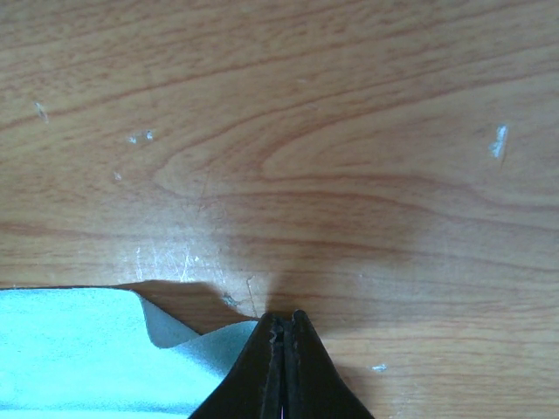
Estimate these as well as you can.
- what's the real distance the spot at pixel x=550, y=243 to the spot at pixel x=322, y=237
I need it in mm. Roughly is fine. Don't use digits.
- fifty-three millimetres
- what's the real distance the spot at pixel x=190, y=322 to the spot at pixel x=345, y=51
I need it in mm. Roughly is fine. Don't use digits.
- eighty-one millimetres
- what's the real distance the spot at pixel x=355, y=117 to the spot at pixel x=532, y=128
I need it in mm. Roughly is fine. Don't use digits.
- thirty-six millimetres
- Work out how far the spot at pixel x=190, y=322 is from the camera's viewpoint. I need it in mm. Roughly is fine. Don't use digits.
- ninety-eight millimetres
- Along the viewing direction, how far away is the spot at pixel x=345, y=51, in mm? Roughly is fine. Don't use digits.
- sixty-six millimetres
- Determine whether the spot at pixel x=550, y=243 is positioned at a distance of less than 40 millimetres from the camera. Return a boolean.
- false
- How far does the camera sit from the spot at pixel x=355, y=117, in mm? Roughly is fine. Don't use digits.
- seventy-one millimetres
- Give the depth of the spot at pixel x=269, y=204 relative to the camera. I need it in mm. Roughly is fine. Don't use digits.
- eighty-one millimetres
